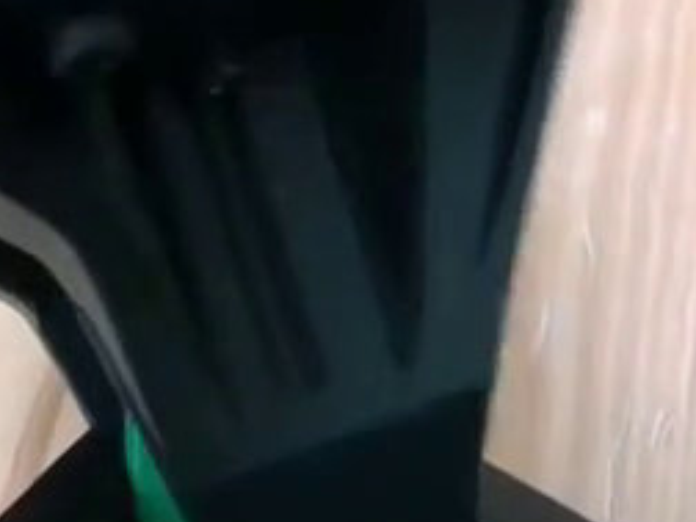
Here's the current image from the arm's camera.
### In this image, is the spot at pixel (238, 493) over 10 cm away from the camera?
No.

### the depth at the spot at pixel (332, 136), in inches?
About 2.4 in.

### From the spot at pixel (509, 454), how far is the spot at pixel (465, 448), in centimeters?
About 10.8 cm.

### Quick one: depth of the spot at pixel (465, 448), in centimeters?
About 7.3 cm.

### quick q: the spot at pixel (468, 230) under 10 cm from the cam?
Yes.

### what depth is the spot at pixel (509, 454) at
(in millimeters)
About 177 mm.

